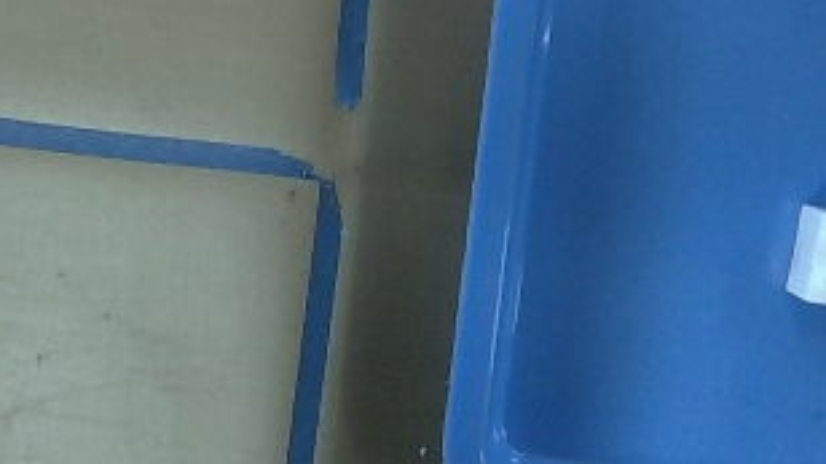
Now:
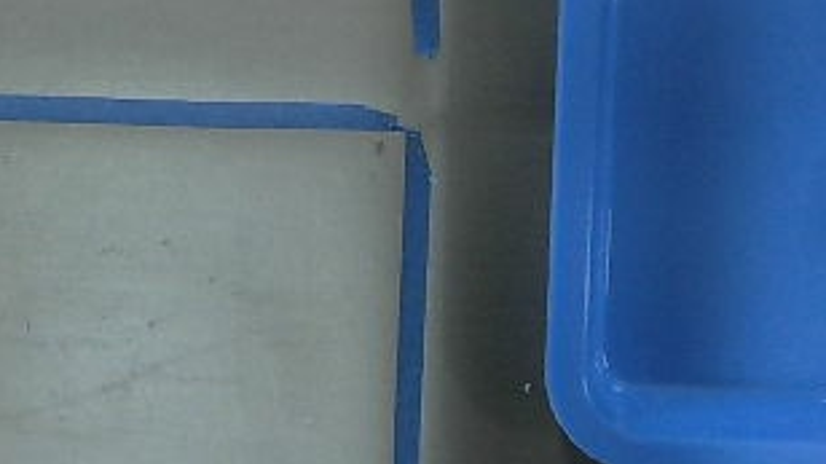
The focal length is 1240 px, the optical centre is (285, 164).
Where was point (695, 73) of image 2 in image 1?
[618, 147]
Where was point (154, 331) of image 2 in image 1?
[41, 366]
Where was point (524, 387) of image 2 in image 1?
[419, 452]
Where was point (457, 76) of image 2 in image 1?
[377, 128]
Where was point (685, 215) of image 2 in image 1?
[595, 290]
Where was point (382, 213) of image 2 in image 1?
[289, 262]
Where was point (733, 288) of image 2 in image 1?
[637, 367]
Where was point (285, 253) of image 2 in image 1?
[186, 296]
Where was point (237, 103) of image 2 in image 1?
[148, 136]
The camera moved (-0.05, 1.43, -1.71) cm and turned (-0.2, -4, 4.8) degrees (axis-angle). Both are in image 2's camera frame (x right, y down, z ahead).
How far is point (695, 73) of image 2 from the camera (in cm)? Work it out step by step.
Same point in image 1: (618, 147)
Lens distortion: small
Corrected for the turn = (618, 147) rotated by (0.2, 4, -4.8) degrees = (710, 110)
Shift in y = 110 − 73 = 37 px
Pixels from centre = 110 − 164 = -54 px
Depth = (focal length × move down − pixels from centre × move ahead) / shift = (1240 × 1.43 − (-54) × (-1.71)) / 37 = (1773.2 − 92.34) / 37 = 1680.86 / 37 = 45.4 cm
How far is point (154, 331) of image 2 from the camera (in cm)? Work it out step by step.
Same point in image 1: (41, 366)
Lens distortion: small
Corrected for the turn = (41, 366) rotated by (0.2, 4, -4.8) degrees = (147, 375)
Shift in y = 375 − 331 = 44 px
Pixels from centre = 375 − 164 = 211 px
Depth = (focal length × move down − pixels from centre × move ahead) / shift = (1240 × 1.43 − 211 × (-1.71)) / 44 = (1773.2 − (-360.81)) / 44 = 2134.01 / 44 = 48.5 cm
